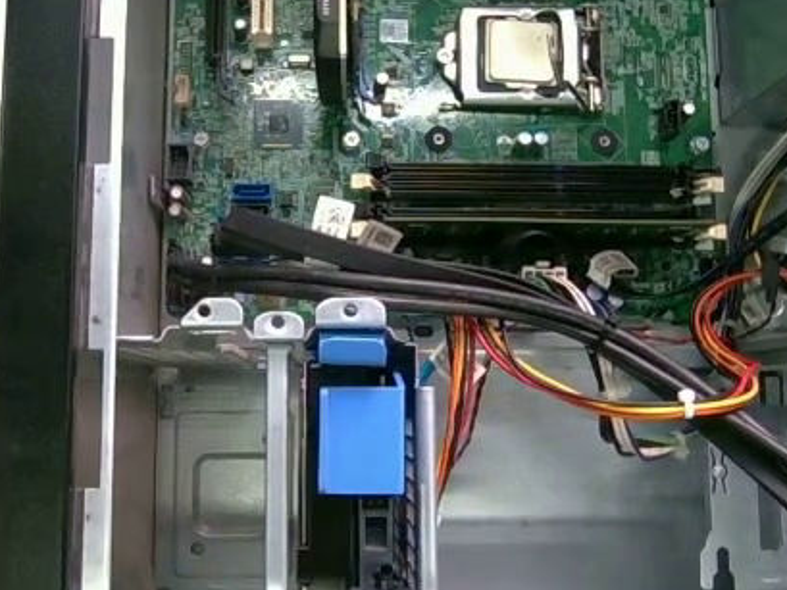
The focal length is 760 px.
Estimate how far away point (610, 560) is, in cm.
33.8
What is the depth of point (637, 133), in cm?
34.2
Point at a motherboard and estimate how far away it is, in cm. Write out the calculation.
Pixel: (443, 56)
Edges: (170, 73), (709, 73)
Apparent size = 709 - 170 = 539 px
Physical size ≈ 24.5 cm
Depth = focal length × physical size / apparent size = 760 × 24.5 / 539 = 34.5 cm
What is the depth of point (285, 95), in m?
0.340
